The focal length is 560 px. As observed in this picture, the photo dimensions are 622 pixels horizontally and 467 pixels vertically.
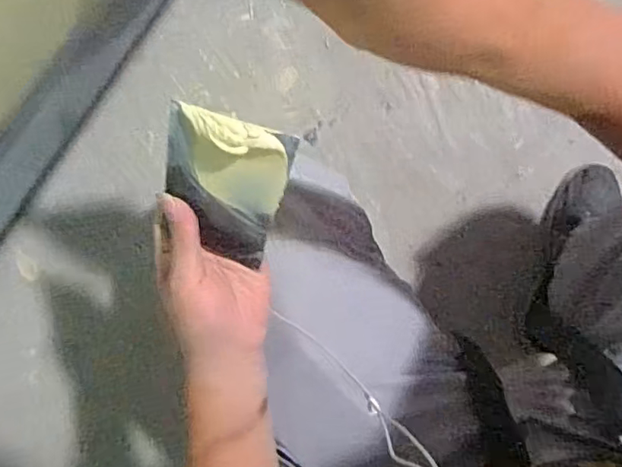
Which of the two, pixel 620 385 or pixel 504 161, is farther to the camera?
pixel 504 161

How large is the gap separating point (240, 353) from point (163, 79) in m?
0.47

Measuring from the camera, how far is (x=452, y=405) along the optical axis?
47.2cm

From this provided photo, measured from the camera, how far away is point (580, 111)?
0.896ft

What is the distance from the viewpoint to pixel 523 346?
1.696 feet

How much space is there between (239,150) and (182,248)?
0.09m

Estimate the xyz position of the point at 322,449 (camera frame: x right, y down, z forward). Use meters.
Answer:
(0.009, 0.181, 0.474)

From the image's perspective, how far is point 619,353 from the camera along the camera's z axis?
0.51 metres

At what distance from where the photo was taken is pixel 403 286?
530 millimetres

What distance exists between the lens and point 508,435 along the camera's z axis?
0.47 metres

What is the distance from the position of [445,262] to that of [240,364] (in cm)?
45.9

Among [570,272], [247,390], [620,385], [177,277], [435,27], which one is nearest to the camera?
[435,27]

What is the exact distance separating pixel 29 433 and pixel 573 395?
72.3 centimetres

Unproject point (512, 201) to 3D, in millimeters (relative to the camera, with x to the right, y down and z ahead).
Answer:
(281, -44, 786)

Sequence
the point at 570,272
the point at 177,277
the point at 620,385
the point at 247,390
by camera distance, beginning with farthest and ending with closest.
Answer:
the point at 570,272 > the point at 620,385 > the point at 247,390 > the point at 177,277

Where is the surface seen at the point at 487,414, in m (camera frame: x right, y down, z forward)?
(0.152, 0.157, 0.488)

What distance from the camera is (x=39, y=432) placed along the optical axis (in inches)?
31.69

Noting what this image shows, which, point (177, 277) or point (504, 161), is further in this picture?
point (504, 161)

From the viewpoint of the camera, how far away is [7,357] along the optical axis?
0.77 metres

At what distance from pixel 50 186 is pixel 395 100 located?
0.47 m

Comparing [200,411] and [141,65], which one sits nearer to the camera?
[200,411]

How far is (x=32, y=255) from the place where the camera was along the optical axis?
29.57 inches

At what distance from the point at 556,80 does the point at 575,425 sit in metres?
0.33
